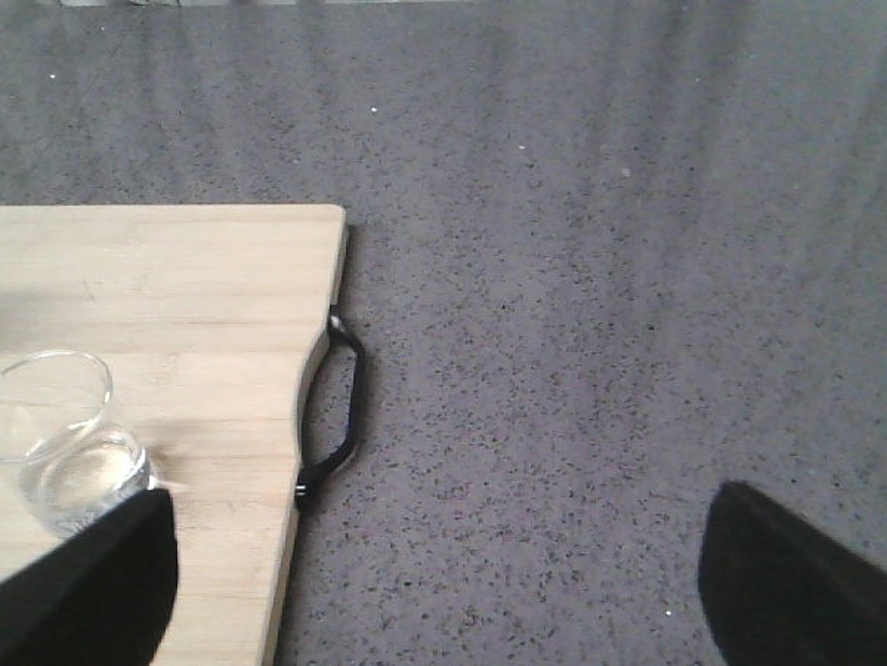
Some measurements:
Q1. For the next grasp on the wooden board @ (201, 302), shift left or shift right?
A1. Left

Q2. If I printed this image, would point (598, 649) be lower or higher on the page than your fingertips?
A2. Lower

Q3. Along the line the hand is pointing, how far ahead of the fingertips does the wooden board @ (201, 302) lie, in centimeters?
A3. 26.4cm

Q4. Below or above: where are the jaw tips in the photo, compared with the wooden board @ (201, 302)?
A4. Below

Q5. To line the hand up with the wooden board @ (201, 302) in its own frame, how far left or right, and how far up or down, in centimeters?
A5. 12.7cm to the left; 4.4cm down

